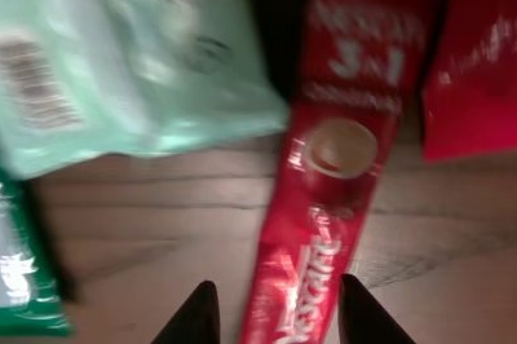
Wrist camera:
How much distance separates the camera from the barcode seen at (16,52)?
1) 6 cm
2) 10 cm
2
